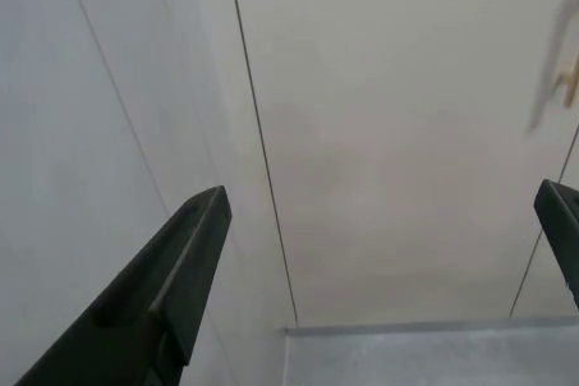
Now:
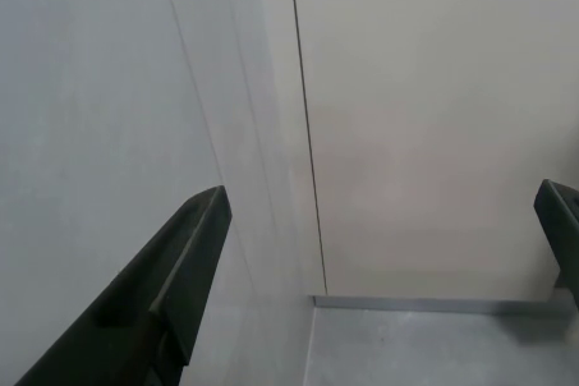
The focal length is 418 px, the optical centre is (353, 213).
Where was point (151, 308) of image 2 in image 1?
on the gripper
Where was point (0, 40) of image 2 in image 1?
out of view
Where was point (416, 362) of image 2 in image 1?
[389, 383]
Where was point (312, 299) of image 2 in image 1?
[284, 330]
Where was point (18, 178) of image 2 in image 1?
out of view
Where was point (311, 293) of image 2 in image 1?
[282, 325]
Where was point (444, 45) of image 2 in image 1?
[390, 99]
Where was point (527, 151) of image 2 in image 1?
[477, 188]
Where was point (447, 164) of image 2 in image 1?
[404, 203]
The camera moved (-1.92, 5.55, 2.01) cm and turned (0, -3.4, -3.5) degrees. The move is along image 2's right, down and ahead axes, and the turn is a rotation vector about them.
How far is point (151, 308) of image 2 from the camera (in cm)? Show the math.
Same point in image 1: it moves with the camera, so can't triangulate
Depth ≈ 8.3 cm
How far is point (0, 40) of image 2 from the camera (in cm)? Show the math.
Same point in image 1: out of view, so can't triangulate
Depth ≈ 13.5 cm
